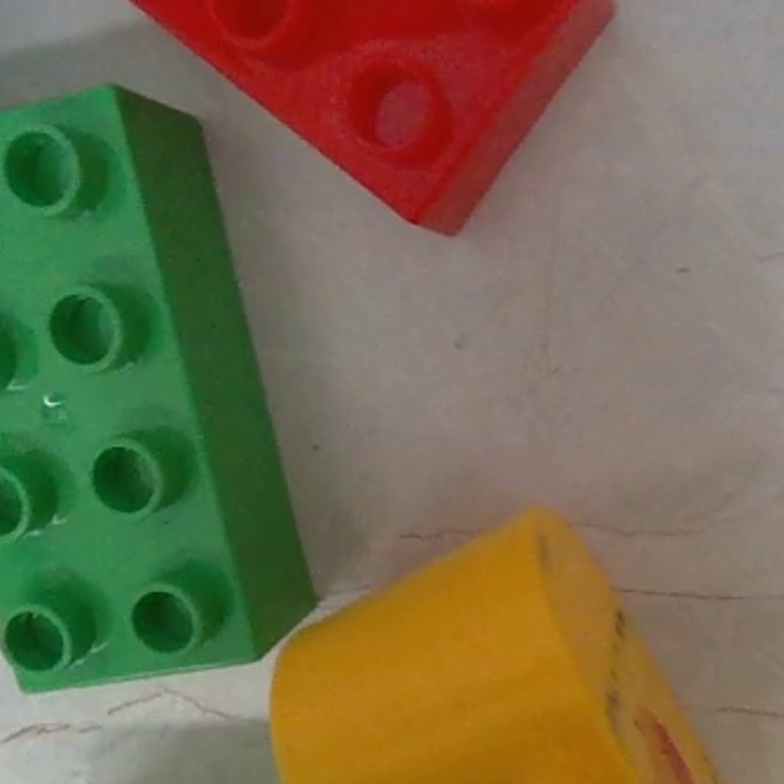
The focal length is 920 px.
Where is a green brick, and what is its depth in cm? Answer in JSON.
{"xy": [52, 235], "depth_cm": 9.6}
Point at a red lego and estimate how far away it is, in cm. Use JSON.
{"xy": [410, 59], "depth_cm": 8.5}
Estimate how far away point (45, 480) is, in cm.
10.2
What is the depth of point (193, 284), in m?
0.102
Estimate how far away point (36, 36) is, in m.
0.111
